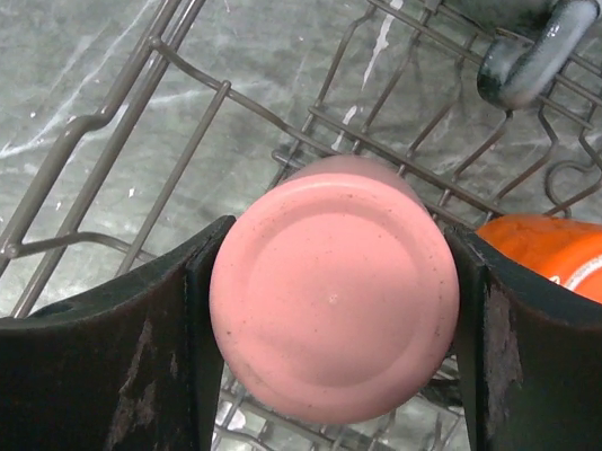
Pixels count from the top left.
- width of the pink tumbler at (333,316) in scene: 6.0 cm
